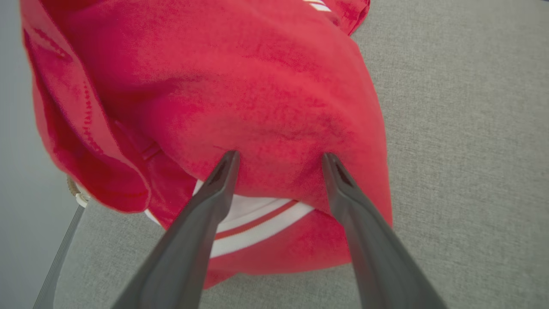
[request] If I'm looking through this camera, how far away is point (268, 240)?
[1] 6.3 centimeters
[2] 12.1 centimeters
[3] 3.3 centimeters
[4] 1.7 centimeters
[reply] [2]
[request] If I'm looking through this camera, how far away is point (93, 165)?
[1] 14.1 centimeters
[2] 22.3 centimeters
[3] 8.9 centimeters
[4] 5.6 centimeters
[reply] [3]
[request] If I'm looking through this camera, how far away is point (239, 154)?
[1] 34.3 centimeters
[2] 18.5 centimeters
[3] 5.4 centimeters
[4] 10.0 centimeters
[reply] [4]
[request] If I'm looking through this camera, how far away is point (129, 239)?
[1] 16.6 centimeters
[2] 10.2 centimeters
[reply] [1]
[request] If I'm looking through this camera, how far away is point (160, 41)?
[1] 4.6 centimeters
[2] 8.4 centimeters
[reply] [2]
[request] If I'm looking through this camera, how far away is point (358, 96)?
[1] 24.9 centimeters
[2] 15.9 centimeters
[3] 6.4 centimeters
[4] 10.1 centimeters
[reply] [4]
